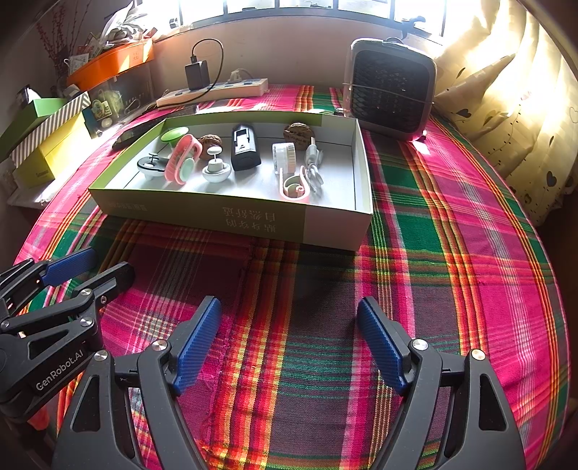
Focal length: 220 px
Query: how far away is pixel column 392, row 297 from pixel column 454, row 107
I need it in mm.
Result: 525 millimetres
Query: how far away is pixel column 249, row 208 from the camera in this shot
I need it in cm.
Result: 12.8 centimetres
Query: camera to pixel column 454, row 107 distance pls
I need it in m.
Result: 0.336 metres
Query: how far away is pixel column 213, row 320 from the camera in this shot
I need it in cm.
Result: 10.3 centimetres
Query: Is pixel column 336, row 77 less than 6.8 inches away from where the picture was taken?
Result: No
